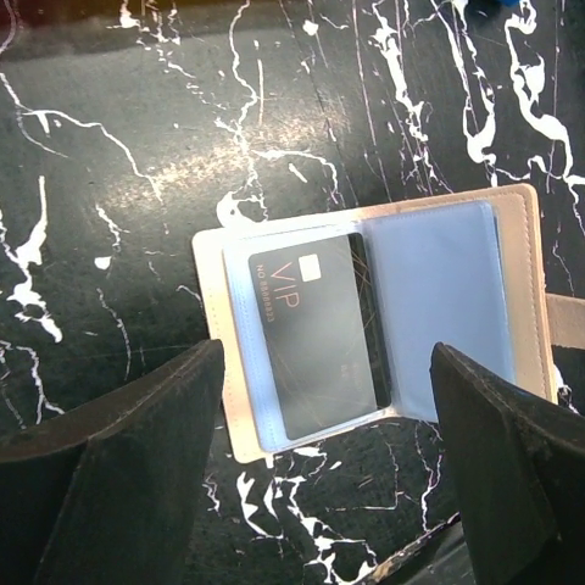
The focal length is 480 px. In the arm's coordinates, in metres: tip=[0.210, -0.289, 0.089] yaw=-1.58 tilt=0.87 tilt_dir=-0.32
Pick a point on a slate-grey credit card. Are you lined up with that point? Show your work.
Slate-grey credit card: pixel (312, 287)
Where the gripper would land if lowered vertically: (273, 328)
Gap right in the picture ≈ 0.018 m
Gap up in the picture ≈ 0.018 m
Picture right, in the arm's axes = (cos(yaw), sin(yaw)) = (cos(-1.58), sin(-1.58)) = (-0.009, -1.000)
Picture up, in the arm's axes = (-sin(yaw), cos(yaw)) = (1.000, -0.009)
Move = gap right × picture right + gap up × picture up = 0.018 × (-0.009, -1.000) + 0.018 × (1.000, -0.009) = (0.018, -0.018) m
Target = tip + move = (0.210, -0.289) + (0.018, -0.018) = (0.228, -0.307) m
Length of the move = √(0.018² + (-0.018)²) = 0.025 m
Lined up (within 0.02 m)? 0.025 ≥ 0.02, so no
